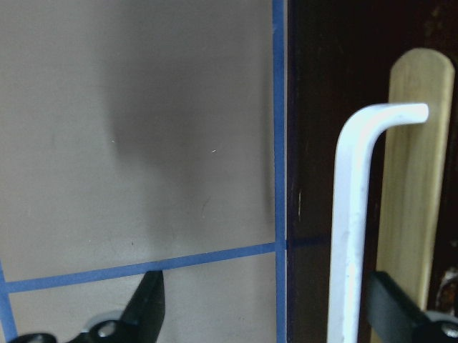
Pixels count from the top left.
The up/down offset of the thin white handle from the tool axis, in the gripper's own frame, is 5.8 cm up.
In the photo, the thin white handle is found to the right of the gripper.
